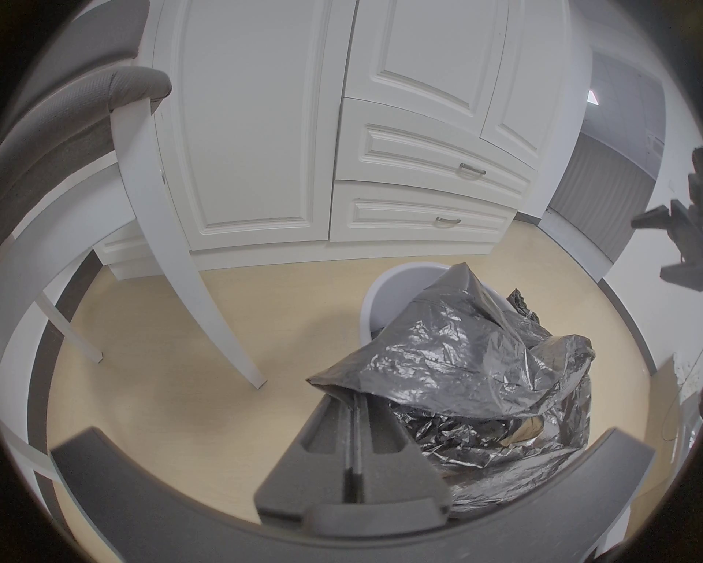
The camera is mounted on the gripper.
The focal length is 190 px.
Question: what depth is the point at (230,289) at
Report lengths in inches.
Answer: 18.8 inches

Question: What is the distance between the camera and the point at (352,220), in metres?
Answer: 0.513 metres

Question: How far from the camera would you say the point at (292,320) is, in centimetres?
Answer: 43.8 centimetres

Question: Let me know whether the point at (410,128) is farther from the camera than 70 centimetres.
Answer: no

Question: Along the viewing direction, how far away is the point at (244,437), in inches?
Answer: 9.7 inches

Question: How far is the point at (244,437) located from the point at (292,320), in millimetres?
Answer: 267 millimetres

